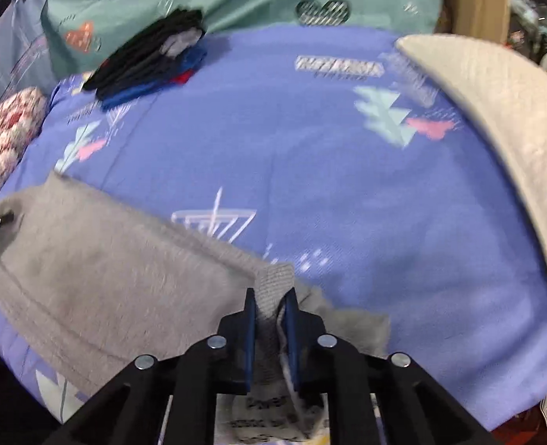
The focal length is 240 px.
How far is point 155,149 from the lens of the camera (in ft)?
1.02

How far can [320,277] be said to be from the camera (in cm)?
18.4

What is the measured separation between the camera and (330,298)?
0.570ft

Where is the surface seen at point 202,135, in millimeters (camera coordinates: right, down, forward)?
(-98, -120, 309)

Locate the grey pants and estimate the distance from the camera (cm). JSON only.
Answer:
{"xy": [92, 269], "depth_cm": 18.7}

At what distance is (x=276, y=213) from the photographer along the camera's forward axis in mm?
225

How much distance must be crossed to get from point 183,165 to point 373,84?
1.164ft

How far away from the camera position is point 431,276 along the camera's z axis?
168mm

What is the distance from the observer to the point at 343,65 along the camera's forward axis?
387 mm

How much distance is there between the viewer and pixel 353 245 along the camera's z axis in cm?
19.8

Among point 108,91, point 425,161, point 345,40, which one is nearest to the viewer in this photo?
point 425,161

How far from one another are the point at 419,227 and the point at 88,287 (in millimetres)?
324

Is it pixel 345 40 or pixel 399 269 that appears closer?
pixel 399 269

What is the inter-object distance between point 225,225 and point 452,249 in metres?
0.22

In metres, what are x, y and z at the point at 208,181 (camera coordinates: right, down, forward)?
(-0.071, -0.046, 0.258)

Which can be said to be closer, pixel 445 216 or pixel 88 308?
pixel 88 308

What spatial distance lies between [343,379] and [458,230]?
0.22m

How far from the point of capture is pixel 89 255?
0.20 metres
